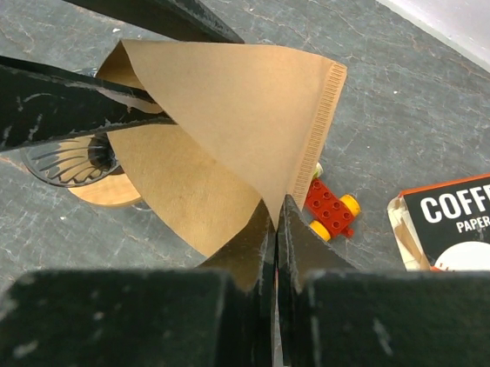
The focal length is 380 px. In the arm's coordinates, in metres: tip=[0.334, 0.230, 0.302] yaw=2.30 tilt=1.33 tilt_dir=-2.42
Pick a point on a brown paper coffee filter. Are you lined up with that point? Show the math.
Brown paper coffee filter: pixel (249, 96)
Where the gripper would land, going straight down: (273, 289)
Offset right in the picture ≈ -0.010 m
Offset up in the picture ≈ 0.024 m
Picture right, in the arm's axes = (cos(yaw), sin(yaw)) = (cos(2.30), sin(2.30)) = (-0.666, 0.746)
Picture up, in the arm's axes = (-sin(yaw), cos(yaw)) = (-0.746, -0.666)
Move = offset right * picture right + offset up * picture up = -0.010 * (-0.666, 0.746) + 0.024 * (-0.746, -0.666) = (-0.011, -0.023) m
Target = tip + move = (0.334, 0.230) + (-0.011, -0.023) = (0.323, 0.207) m
Distance to move = sqrt((-0.011)^2 + (-0.023)^2) = 0.025 m
Lined up (within 0.02 m)? 0.025 >= 0.02, so no
